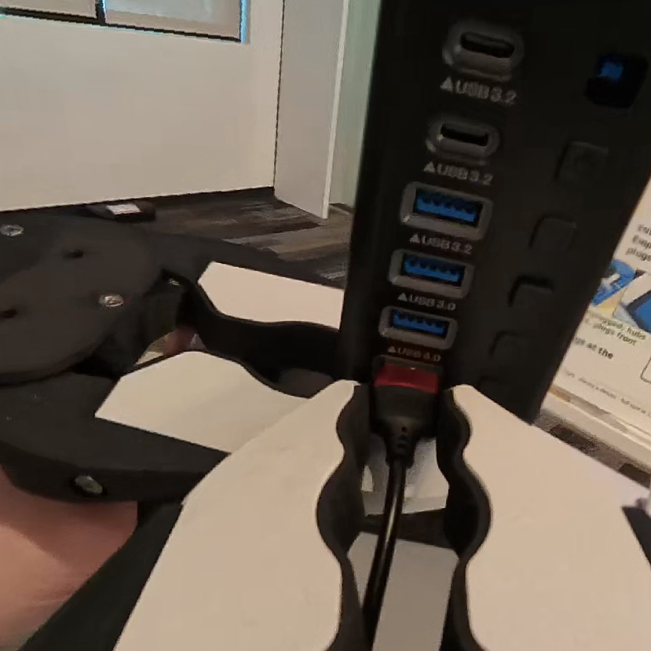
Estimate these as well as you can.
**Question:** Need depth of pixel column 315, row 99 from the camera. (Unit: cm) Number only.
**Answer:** 350.3

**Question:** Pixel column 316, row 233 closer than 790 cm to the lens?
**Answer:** Yes

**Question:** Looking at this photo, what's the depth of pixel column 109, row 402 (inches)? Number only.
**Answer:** 5.7

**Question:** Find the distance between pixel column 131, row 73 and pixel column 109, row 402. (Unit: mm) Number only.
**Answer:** 3260

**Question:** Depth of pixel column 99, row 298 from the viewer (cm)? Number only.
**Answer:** 17.0

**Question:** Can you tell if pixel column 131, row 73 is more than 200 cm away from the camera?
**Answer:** Yes

